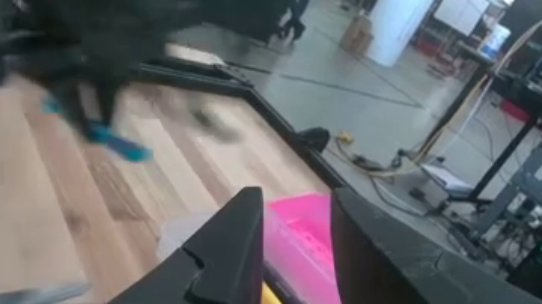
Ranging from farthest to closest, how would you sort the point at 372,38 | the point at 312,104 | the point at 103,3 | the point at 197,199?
1. the point at 372,38
2. the point at 312,104
3. the point at 197,199
4. the point at 103,3

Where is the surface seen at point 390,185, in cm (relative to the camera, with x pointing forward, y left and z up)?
(325.1, -77.8, -21.7)

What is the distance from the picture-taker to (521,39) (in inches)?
118.92

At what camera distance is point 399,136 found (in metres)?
4.224

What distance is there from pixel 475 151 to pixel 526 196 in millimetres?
836

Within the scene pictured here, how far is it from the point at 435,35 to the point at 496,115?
65.81 inches

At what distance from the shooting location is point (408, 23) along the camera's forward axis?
5.114 metres

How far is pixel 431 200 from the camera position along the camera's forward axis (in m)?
3.314

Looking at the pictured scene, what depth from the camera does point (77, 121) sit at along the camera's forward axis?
338 millimetres

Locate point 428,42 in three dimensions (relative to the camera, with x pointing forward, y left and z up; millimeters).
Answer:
(5064, -1624, 1136)

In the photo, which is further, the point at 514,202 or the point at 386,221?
the point at 514,202

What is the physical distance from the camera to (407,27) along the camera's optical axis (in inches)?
201.90

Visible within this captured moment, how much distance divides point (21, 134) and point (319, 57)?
4.687 meters

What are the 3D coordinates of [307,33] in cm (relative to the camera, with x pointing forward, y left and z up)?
(527.3, -39.5, 128.9)

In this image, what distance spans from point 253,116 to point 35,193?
1.453 ft

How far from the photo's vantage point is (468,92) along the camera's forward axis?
10.737 feet

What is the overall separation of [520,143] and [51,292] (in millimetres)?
3340

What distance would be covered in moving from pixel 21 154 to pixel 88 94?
0.572 feet

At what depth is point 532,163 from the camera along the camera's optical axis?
2866mm

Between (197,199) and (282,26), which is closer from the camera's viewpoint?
(197,199)

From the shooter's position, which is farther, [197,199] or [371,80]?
[371,80]

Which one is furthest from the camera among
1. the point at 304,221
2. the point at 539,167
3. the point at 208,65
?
the point at 539,167

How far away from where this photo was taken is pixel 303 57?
4.775 metres
